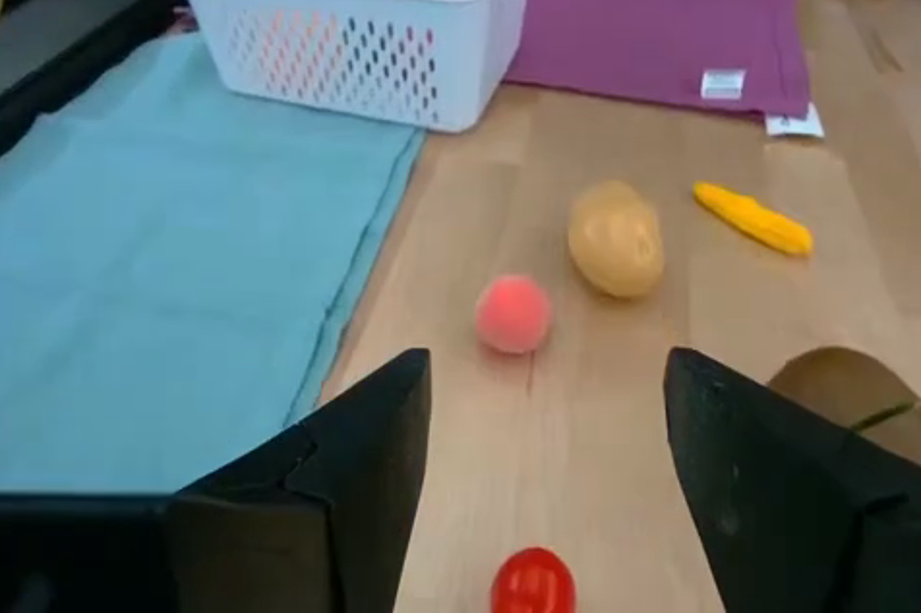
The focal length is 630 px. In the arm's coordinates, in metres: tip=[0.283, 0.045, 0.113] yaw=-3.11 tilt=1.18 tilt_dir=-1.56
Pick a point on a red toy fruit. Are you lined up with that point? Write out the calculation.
Red toy fruit: pixel (534, 583)
Where the gripper would land if lowered straight down: (502, 600)
Offset right in the image ≈ 0.009 m
Offset up in the image ≈ 0.004 m
Image right, in the arm's axes = (cos(yaw), sin(yaw)) = (cos(-3.11), sin(-3.11)) = (-1.000, -0.032)
Image up, in the arm's axes = (-sin(yaw), cos(yaw)) = (0.032, -1.000)
Move = offset right × image right + offset up × image up = 0.009 × (-1.000, -0.032) + 0.004 × (0.032, -1.000) = (-0.009, -0.004) m
Goal = tip + move = (0.283, 0.045) + (-0.009, -0.004) = (0.274, 0.041) m
Length of the move = √((-0.009)² + (-0.004)²) = 0.010 m
Lined up (within 0.02 m)? 0.010 < 0.02, so yes
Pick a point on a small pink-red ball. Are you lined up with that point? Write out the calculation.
Small pink-red ball: pixel (511, 306)
Where the gripper would land if lowered straight down: (502, 600)
Offset right in the image ≈ 0.005 m
Offset up in the image ≈ 0.105 m
Image right, in the arm's axes = (cos(yaw), sin(yaw)) = (cos(-3.11), sin(-3.11)) = (-1.000, -0.032)
Image up, in the arm's axes = (-sin(yaw), cos(yaw)) = (0.032, -1.000)
Move = offset right × image right + offset up × image up = 0.005 × (-1.000, -0.032) + 0.105 × (0.032, -1.000) = (-0.002, -0.105) m
Goal = tip + move = (0.283, 0.045) + (-0.002, -0.105) = (0.281, -0.060) m
Length of the move = √((-0.002)² + (-0.105)²) = 0.105 m
Lined up (within 0.02 m)? 0.105 ≥ 0.02, so no
